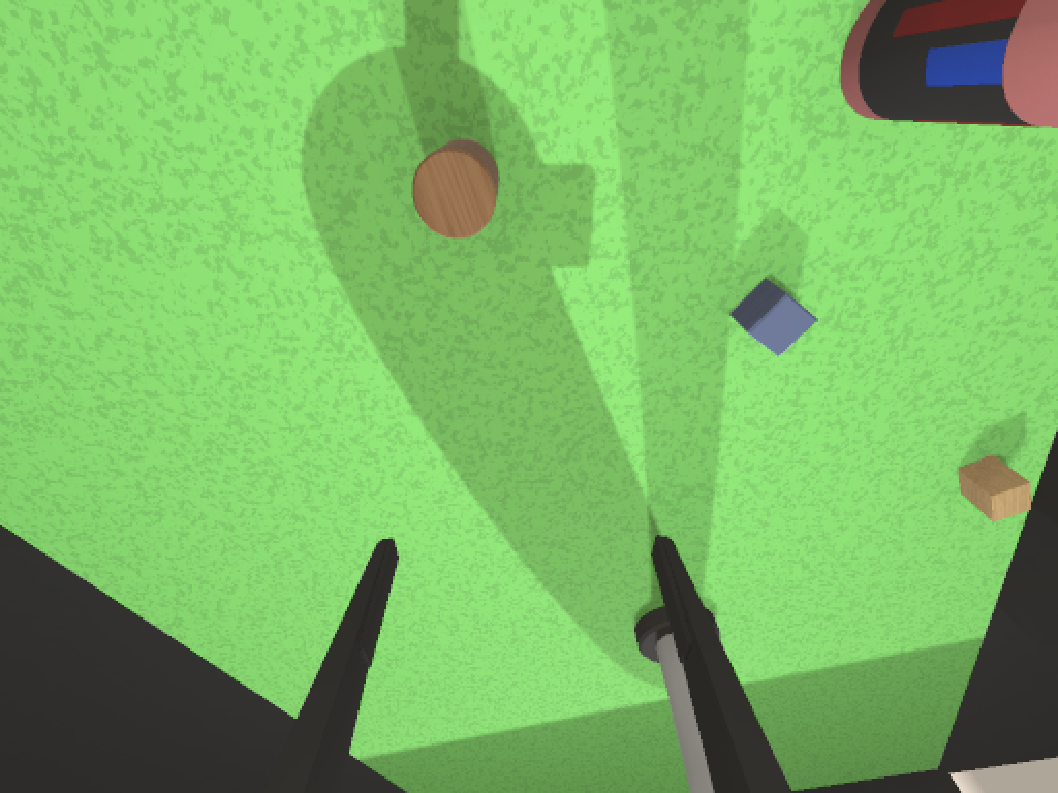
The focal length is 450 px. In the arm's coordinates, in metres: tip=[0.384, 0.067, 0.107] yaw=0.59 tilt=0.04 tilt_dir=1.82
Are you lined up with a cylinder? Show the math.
Cylinder: pixel (457, 188)
Where the gripper would land: (518, 277)
Offset right in the image ≈ -0.028 m
Offset up in the image ≈ 0.059 m
Image right, in the arm's axes = (cos(yaw), sin(yaw)) = (cos(0.59), sin(0.59)) = (0.831, 0.556)
Image up, in the arm's axes = (-sin(yaw), cos(yaw)) = (-0.556, 0.831)
Move = offset right · image right + offset up · image up = -0.028 · (0.831, 0.556) + 0.059 · (-0.556, 0.831) = (-0.056, 0.033) m
Goal = tip + move = (0.384, 0.067) + (-0.056, 0.033) = (0.328, 0.100) m
Distance to move = √((-0.056)² + 0.033²) = 0.065 m
Lined up (within 0.02 m)? 0.065 ≥ 0.02, so no
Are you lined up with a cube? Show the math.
Cube: pixel (773, 316)
Where the gripper would land: (518, 277)
Offset right in the image ≈ 0.153 m
Offset up in the image ≈ -0.016 m
Image right, in the arm's axes = (cos(yaw), sin(yaw)) = (cos(0.59), sin(0.59)) = (0.831, 0.556)
Image up, in the arm's axes = (-sin(yaw), cos(yaw)) = (-0.556, 0.831)
Move = offset right · image right + offset up · image up = 0.153 · (0.831, 0.556) + (-0.016) · (-0.556, 0.831) = (0.136, 0.072) m
Goal = tip + move = (0.384, 0.067) + (0.136, 0.072) = (0.520, 0.139) m
Distance to move = √(0.136² + 0.072²) = 0.154 m
Lined up (within 0.02 m)? 0.154 ≥ 0.02, so no
